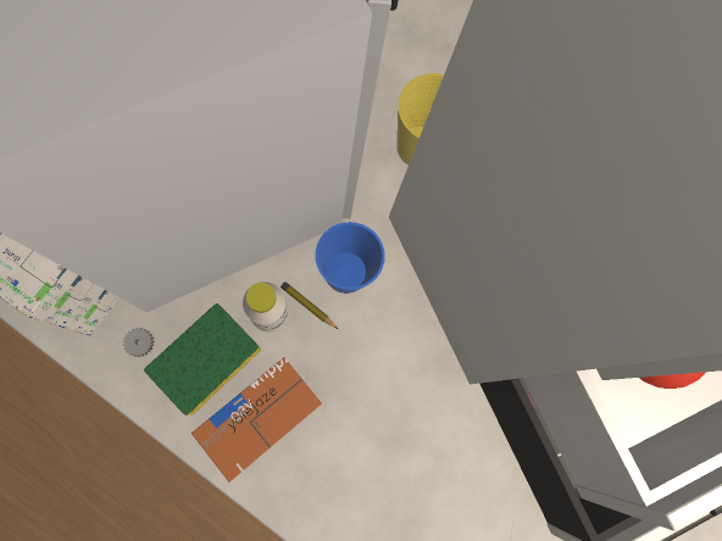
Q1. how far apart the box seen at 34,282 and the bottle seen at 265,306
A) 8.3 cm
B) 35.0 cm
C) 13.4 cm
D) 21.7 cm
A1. D

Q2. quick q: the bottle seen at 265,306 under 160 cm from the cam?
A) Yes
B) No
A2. A

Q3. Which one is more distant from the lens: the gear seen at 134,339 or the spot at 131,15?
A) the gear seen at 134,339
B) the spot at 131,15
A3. A

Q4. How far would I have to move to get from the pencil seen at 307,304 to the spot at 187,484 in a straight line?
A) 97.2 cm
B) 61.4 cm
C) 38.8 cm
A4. A

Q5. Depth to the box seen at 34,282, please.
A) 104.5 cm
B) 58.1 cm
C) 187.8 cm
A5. B

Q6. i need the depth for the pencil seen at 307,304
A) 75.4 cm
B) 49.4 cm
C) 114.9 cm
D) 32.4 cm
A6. A

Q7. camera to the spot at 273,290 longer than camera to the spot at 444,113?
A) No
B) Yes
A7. B

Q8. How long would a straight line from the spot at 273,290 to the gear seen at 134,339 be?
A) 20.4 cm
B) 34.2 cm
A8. A

